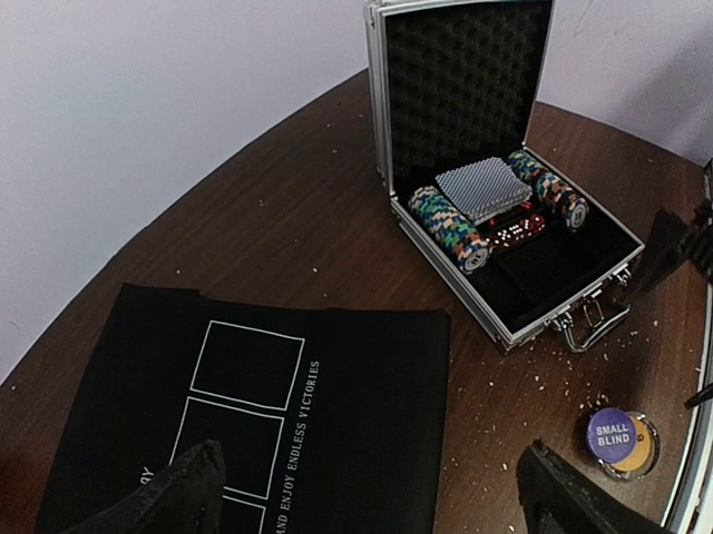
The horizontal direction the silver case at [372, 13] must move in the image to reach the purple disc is right.
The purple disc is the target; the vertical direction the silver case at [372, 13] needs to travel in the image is down.
